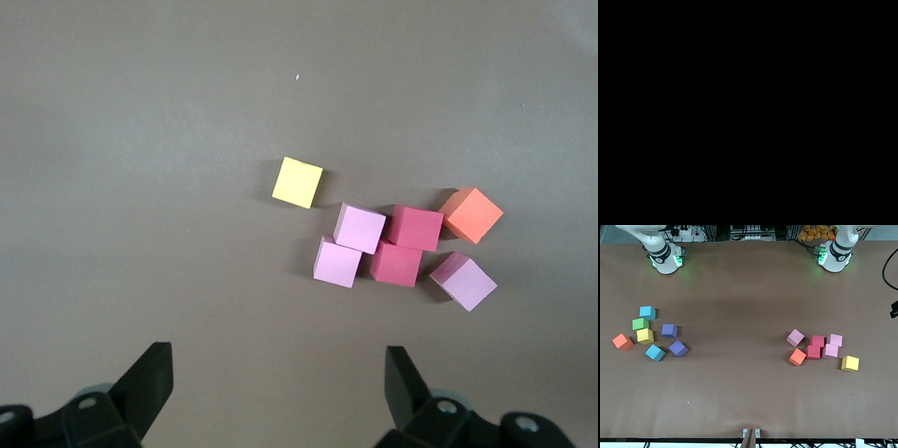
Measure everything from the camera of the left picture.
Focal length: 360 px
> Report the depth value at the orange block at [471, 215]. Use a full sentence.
From the lens, the orange block at [471, 215] is about 21.3 inches away.
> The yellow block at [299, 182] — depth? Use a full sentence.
From where the picture was taken, the yellow block at [299, 182] is about 21.1 inches away.
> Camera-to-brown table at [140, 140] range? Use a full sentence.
The camera's distance to the brown table at [140, 140] comes out to 23.1 inches.
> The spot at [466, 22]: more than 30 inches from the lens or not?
Nope
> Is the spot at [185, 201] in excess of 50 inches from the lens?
Nope
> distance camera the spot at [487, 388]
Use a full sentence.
The depth of the spot at [487, 388] is 25.1 inches.
